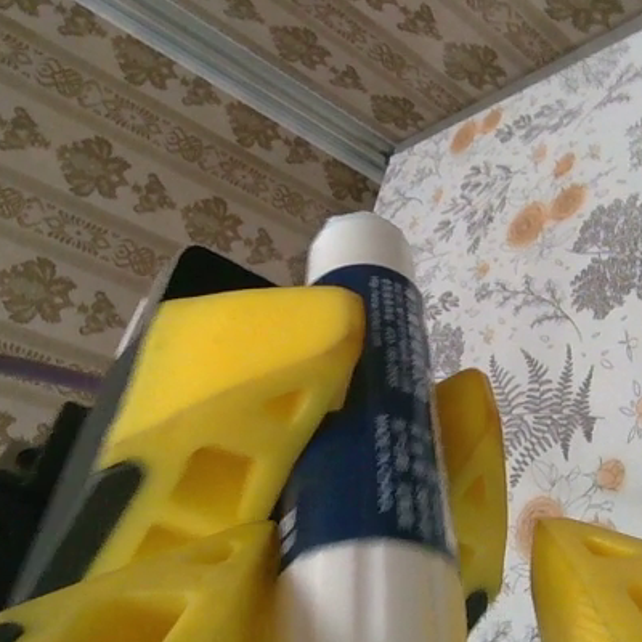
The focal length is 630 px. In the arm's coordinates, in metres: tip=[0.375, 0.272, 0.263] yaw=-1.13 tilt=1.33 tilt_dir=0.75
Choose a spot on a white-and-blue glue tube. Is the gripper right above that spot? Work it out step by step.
White-and-blue glue tube: at (373, 626)
Going straight down, the gripper lands at: (409, 552)
Offset right in the picture ≈ 0.012 m (measured in the arm's xy plane; from this camera angle, the point appears left of the landing spot)
Offset up in the picture ≈ -0.016 m
Picture right, in the arm's axes = (cos(yaw), sin(yaw)) = (cos(-1.13), sin(-1.13)) = (0.427, -0.904)
Picture up, in the arm's axes = (-sin(yaw), cos(yaw)) = (0.904, 0.427)
Move = offset right × picture right + offset up × picture up = 0.012 × (0.427, -0.904) + (-0.016) × (0.904, 0.427) = (-0.009, -0.018) m
Goal = tip + move = (0.375, 0.272) + (-0.009, -0.018) = (0.366, 0.254) m
Length of the move = √((-0.009)² + (-0.018)²) = 0.02012 m
Lined up (within 0.02 m)? 0.02012 ≥ 0.02, so no
